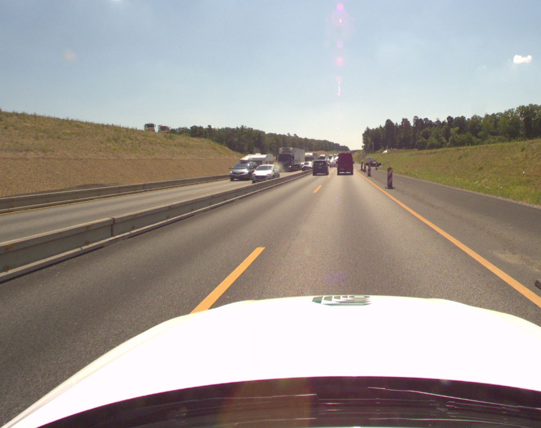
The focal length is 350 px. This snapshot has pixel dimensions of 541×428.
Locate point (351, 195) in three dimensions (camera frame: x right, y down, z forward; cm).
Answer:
(389, -83, 1635)

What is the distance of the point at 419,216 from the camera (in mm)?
9509

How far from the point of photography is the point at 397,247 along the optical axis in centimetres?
610

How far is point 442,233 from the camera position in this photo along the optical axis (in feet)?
23.6

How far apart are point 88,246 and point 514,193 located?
1804 centimetres

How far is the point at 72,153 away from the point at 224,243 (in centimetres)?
6035

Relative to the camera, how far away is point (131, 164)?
68.8 meters

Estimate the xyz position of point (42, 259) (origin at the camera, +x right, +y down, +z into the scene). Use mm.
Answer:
(-3337, 615, 6265)

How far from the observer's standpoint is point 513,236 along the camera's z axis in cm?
647

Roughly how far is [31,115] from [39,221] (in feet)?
232

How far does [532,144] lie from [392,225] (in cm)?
2113

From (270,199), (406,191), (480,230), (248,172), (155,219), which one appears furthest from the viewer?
(248,172)

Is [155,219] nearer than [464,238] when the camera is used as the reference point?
No

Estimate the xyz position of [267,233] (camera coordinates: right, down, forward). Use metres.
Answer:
(0.00, 0.41, 8.09)

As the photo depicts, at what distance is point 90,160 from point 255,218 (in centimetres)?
5730

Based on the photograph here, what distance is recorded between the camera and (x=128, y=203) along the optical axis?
1632 centimetres

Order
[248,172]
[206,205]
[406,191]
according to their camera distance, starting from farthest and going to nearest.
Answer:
[248,172]
[406,191]
[206,205]

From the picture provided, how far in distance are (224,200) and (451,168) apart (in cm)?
2737

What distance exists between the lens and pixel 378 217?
9.56 metres

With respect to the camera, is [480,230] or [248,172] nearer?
[480,230]

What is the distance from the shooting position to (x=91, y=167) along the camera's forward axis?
191 feet

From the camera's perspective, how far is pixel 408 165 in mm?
55769

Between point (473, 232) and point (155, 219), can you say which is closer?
point (473, 232)
